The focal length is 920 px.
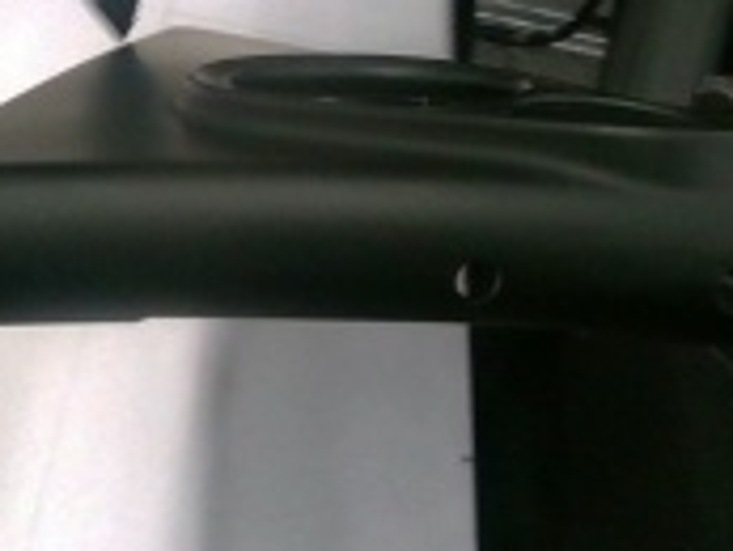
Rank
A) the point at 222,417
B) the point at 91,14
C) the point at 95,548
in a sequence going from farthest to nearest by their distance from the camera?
the point at 91,14 → the point at 222,417 → the point at 95,548

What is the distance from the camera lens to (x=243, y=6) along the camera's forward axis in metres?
0.340

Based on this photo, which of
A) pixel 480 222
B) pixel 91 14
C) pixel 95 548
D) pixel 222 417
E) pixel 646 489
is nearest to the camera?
pixel 480 222

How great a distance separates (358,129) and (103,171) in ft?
0.080

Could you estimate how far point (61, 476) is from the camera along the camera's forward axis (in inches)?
8.78

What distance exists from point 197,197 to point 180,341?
180 millimetres

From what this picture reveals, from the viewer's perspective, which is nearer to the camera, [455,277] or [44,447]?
[455,277]

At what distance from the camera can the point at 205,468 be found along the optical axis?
23.5 cm

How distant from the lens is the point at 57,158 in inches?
3.19

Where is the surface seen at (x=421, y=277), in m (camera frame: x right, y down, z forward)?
(0.004, 0.000, 0.080)

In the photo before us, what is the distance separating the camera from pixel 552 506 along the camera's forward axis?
10.10 inches

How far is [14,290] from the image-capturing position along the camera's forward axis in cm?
8.1

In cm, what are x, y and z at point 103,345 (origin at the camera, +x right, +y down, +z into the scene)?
(-7.2, 1.9, 24.6)

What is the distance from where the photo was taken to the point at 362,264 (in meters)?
0.080

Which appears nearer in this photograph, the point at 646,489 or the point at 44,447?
the point at 44,447

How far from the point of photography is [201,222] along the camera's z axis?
0.079m

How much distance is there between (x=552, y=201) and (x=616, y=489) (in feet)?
0.662

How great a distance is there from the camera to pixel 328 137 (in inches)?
3.38

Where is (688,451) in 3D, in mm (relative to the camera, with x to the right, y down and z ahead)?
(90, 49, 278)

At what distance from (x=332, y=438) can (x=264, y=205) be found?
0.178 m

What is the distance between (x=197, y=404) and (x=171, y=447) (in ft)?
0.046

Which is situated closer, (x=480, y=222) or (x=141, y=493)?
(x=480, y=222)

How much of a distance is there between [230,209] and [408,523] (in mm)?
180
